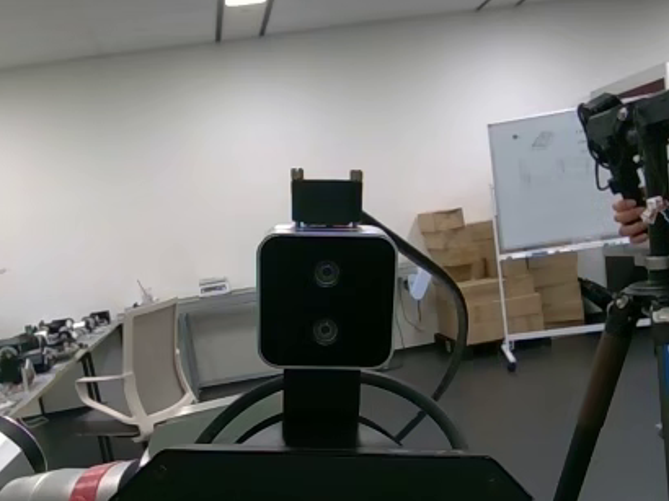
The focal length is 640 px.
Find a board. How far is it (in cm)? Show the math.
Location: (544, 181)
Edge pixels: (542, 115), (558, 244)
Apparent size = √((558 − 542)² + (244 − 115)²) = 130 px
Actual size ≈ 91.9 cm
Depth = focal length × actual size / apparent size = 640 × 91.9 / 130 = 452.4 cm
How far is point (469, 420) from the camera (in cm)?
374.5
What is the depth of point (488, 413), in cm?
379.1
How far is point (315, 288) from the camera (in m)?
0.190
